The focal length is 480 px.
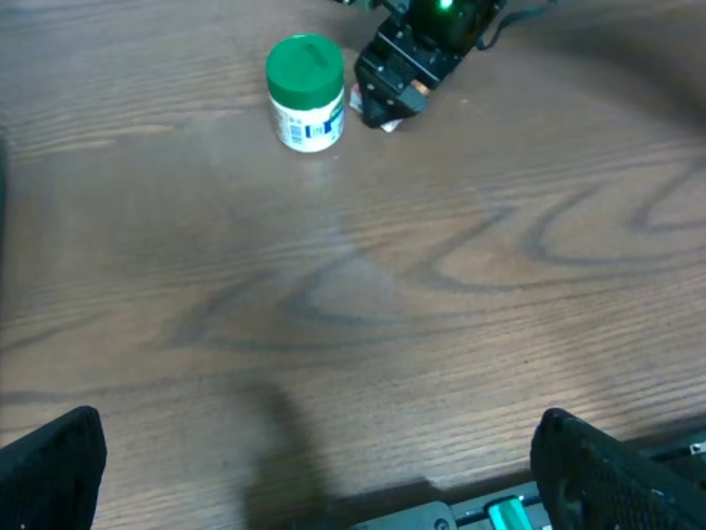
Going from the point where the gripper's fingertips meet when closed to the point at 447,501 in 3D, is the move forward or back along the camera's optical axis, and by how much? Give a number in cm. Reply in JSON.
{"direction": "forward", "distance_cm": 24.7}

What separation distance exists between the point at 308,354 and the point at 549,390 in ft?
0.61

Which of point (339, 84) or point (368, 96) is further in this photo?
point (368, 96)

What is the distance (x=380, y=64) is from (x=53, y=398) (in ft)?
1.23

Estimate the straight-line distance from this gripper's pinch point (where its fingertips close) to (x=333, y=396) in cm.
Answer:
28.1

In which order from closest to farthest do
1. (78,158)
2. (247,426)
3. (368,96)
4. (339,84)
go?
(247,426) → (339,84) → (368,96) → (78,158)

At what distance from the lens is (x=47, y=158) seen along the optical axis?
1.473 feet

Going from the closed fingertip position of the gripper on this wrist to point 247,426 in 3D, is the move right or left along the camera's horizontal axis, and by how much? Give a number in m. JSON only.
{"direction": "left", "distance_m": 0.071}

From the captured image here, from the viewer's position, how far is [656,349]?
1.283ft

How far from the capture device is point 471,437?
0.36m

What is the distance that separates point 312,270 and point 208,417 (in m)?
0.14

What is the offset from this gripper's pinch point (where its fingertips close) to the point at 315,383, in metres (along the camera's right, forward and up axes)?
(-0.021, 0.276, -0.058)

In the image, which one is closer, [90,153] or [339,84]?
[339,84]

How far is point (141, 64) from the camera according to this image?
501mm

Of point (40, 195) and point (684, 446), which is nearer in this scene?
point (684, 446)

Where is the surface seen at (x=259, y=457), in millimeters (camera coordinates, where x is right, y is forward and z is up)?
(-70, 347, -142)

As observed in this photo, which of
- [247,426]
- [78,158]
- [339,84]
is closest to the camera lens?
[247,426]

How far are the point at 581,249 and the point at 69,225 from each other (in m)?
0.46

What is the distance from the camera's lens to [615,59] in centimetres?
51.3

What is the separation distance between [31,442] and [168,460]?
1.008 ft

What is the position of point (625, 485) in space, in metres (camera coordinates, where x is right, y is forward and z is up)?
(0.038, 0.070, -0.031)

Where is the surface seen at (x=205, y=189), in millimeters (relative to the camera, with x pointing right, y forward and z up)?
(-139, 438, 71)

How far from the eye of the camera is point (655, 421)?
0.37m

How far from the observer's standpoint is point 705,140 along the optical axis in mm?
473

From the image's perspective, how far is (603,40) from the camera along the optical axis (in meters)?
0.53

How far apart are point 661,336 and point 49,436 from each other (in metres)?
0.43

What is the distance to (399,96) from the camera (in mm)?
397
